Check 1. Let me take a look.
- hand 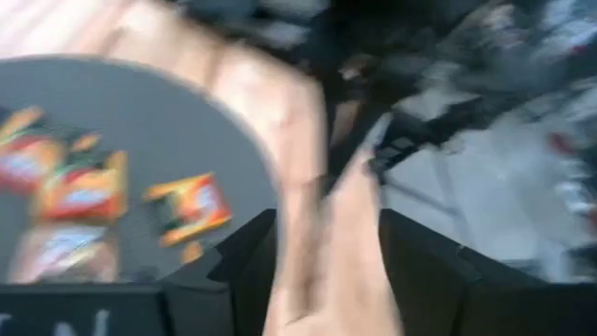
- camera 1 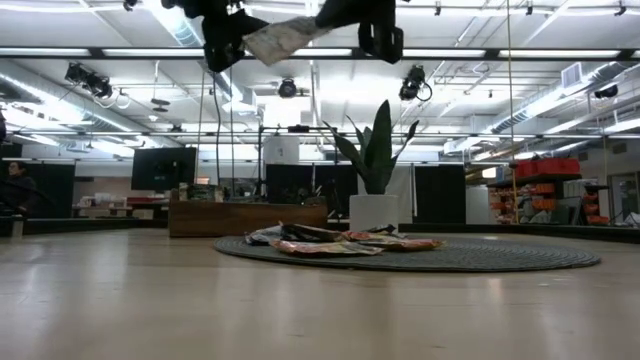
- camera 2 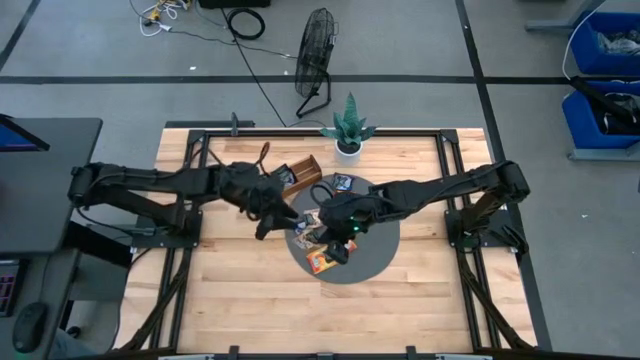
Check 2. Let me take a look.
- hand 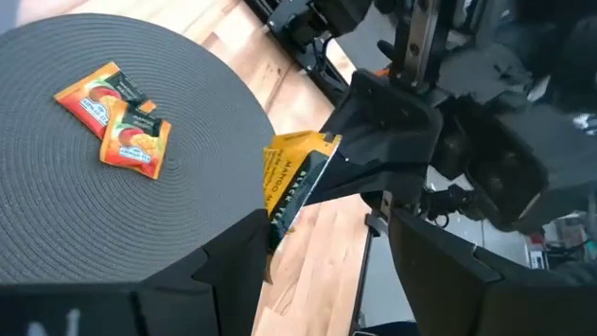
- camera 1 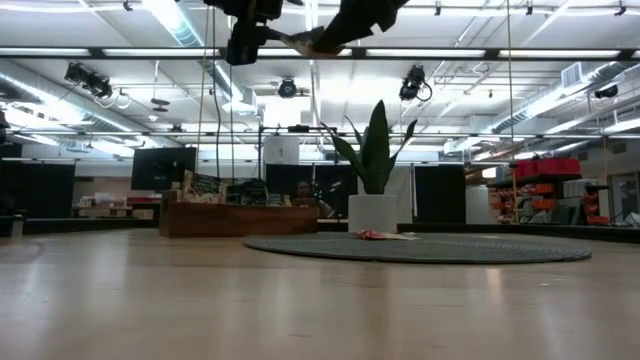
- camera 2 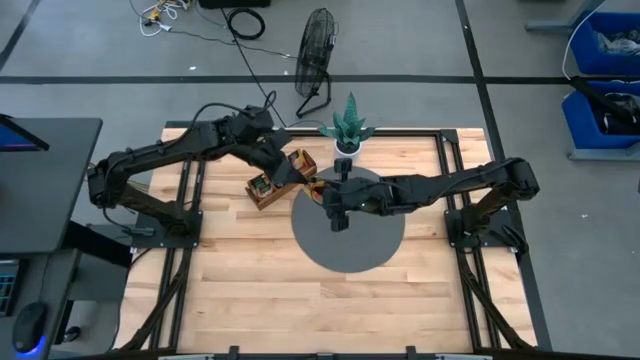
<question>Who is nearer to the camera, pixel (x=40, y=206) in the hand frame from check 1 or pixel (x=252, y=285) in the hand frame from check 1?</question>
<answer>The nearer one is pixel (x=252, y=285) in the hand frame from check 1.</answer>
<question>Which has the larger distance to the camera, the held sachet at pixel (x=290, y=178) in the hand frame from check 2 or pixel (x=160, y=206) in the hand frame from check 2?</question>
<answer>Pixel (x=160, y=206) in the hand frame from check 2 is more distant.</answer>
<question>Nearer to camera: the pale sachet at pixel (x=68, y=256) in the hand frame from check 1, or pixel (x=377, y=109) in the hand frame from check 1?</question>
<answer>It looks like pixel (x=377, y=109) in the hand frame from check 1 is nearer.</answer>
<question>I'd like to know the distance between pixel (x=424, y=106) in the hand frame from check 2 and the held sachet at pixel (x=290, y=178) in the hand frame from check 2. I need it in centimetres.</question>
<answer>Around 7.4 cm.</answer>
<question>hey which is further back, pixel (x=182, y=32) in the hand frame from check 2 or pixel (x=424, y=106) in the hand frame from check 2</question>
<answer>Pixel (x=182, y=32) in the hand frame from check 2 is farther.</answer>
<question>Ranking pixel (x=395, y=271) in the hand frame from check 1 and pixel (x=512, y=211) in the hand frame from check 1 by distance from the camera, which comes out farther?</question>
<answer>I'd go with pixel (x=512, y=211) in the hand frame from check 1.</answer>
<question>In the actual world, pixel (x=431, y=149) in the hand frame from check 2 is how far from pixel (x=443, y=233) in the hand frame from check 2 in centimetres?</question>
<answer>Straight line: 8.2 cm.</answer>
